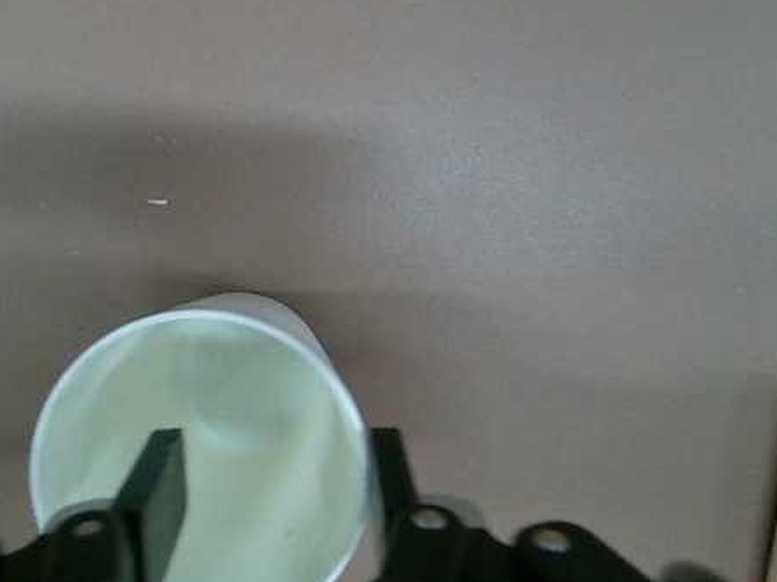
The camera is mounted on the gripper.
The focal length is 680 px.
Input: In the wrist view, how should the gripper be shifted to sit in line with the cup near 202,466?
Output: 2.5 cm to the left, 2.4 cm down
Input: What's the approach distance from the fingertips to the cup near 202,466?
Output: 4.4 cm
